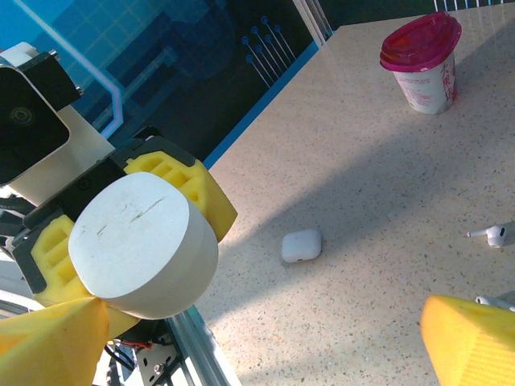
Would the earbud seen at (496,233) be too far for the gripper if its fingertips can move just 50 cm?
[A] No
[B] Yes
[A] No
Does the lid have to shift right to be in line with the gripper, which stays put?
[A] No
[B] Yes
[A] No
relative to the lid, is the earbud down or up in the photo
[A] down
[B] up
[A] down
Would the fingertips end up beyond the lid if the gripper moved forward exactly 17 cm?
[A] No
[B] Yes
[A] No
